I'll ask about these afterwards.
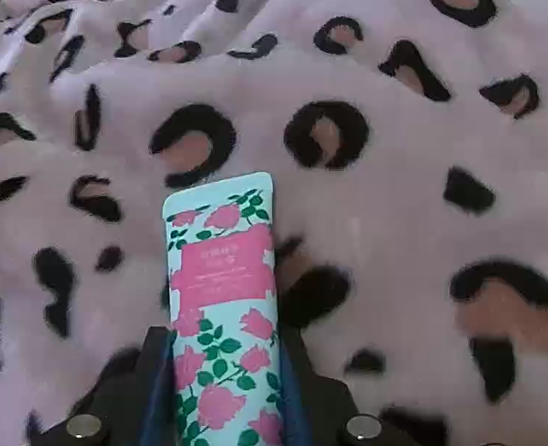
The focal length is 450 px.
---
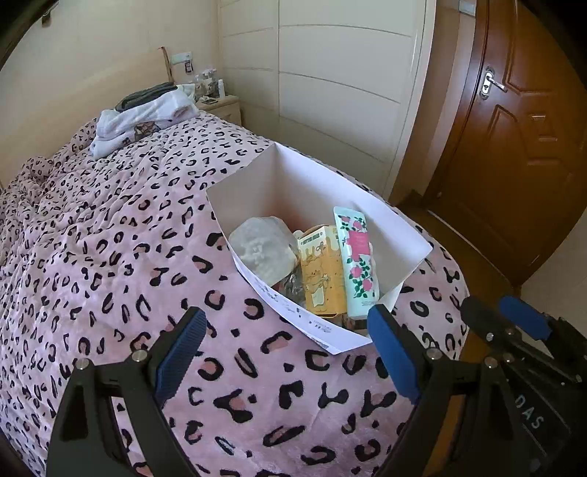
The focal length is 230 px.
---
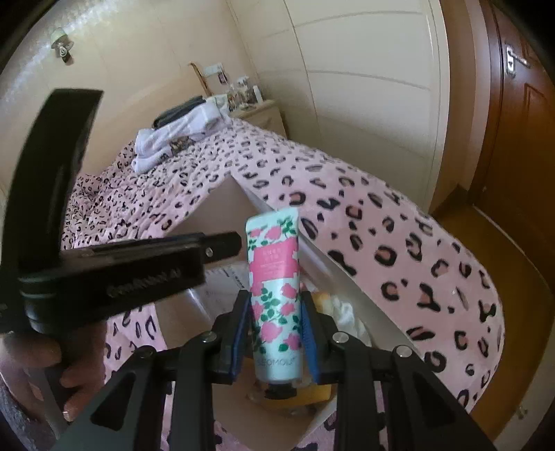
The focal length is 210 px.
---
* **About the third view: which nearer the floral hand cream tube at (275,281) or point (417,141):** floral hand cream tube at (275,281)
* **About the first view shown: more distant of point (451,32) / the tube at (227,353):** point (451,32)
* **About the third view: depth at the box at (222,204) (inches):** 7.6
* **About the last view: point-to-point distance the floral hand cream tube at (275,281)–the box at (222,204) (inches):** 4.2
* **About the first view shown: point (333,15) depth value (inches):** 7.3
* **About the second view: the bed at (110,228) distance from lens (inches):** 15.0
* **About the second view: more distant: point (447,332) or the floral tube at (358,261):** point (447,332)
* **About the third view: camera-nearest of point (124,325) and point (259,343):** point (259,343)
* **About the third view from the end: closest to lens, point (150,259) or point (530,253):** point (530,253)
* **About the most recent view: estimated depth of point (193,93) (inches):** 53.1
